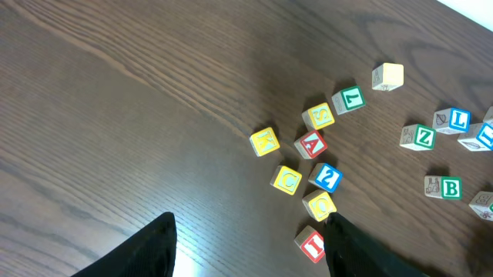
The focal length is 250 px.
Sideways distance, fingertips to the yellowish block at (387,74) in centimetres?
19.8 cm right

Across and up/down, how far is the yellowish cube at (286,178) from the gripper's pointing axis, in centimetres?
5.1 cm right; 11.8 cm down

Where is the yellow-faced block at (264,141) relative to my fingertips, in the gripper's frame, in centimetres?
2.2 cm right; 7.6 cm down; 22.3 cm forward

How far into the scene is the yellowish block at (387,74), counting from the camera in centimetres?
35.2 cm

